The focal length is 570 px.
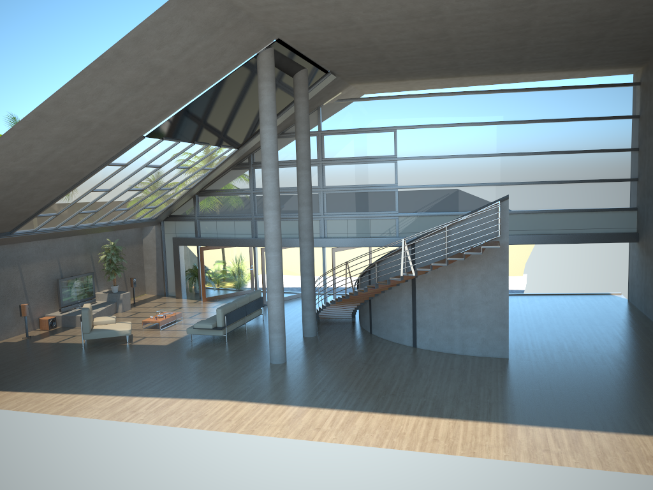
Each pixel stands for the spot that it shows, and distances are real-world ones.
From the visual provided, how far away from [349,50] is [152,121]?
15.9 feet

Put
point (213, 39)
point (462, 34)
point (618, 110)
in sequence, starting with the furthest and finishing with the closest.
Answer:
point (618, 110), point (462, 34), point (213, 39)

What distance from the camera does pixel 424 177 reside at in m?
17.8

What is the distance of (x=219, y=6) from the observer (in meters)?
9.64

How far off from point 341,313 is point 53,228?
333 inches

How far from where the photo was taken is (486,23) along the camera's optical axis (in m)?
11.4

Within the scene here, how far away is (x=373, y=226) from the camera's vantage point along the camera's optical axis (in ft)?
60.1

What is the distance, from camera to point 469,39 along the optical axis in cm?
1266

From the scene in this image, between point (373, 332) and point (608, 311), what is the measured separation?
7.33 m

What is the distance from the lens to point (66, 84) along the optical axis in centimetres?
943

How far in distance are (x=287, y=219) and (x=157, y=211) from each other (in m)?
4.71

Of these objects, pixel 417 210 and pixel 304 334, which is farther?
pixel 417 210

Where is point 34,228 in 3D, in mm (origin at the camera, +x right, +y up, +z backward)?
(-7770, 433, -15061)

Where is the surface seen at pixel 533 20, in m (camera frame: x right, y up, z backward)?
(4.16, 4.50, -11.37)

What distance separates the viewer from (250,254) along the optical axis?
70.7 ft

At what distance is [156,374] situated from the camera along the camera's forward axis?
12.3 metres

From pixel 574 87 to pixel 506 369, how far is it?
31.6ft

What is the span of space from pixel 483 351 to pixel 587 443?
4386mm

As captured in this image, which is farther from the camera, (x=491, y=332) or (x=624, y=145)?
(x=624, y=145)

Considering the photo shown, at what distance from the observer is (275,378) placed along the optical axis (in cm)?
1182

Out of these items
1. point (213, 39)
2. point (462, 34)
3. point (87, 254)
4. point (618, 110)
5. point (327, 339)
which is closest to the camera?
point (213, 39)

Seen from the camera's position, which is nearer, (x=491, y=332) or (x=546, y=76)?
(x=491, y=332)

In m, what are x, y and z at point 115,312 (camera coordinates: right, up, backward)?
(-7.01, -2.24, -18.81)
